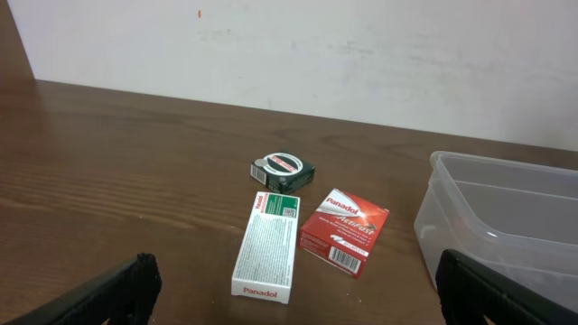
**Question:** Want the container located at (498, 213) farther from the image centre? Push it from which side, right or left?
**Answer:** left

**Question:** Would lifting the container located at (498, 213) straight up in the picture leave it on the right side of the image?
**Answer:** yes

